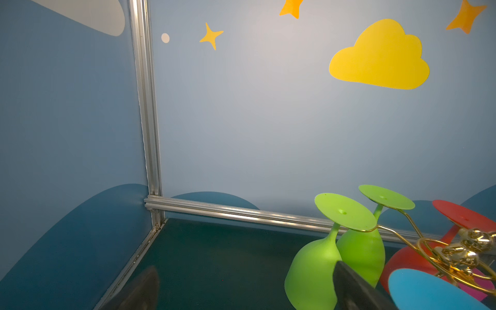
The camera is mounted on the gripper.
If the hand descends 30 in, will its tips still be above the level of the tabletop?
No
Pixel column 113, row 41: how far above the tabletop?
Roughly 18.0 in
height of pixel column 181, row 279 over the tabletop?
Roughly 0.0 in
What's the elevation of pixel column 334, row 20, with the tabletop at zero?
Roughly 22.2 in
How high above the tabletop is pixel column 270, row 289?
Roughly 0.0 in
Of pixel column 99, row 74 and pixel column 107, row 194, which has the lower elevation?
Pixel column 107, row 194
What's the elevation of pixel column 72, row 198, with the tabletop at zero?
Roughly 7.5 in
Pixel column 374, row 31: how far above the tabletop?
Roughly 21.8 in
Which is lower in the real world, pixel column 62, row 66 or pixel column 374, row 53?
Pixel column 62, row 66
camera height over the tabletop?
Roughly 16.4 in
